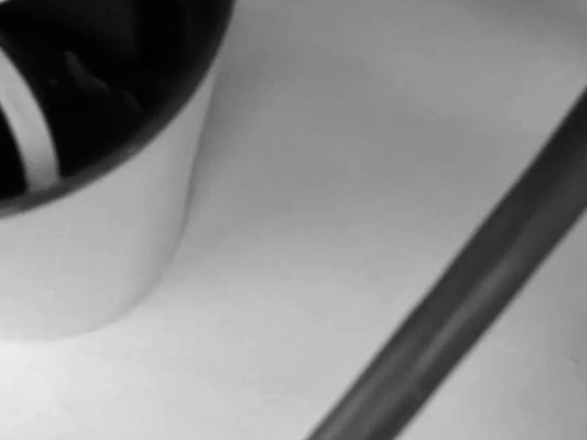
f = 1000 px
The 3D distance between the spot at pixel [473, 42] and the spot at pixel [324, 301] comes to 0.084m.
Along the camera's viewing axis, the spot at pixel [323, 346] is 0.242m out.
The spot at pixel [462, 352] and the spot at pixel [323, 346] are 0.115m apart.
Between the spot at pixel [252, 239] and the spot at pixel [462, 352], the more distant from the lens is the spot at pixel [252, 239].
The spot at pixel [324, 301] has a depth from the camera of 0.246m.
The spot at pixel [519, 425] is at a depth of 0.241m.
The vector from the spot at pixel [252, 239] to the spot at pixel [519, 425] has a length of 0.074m.
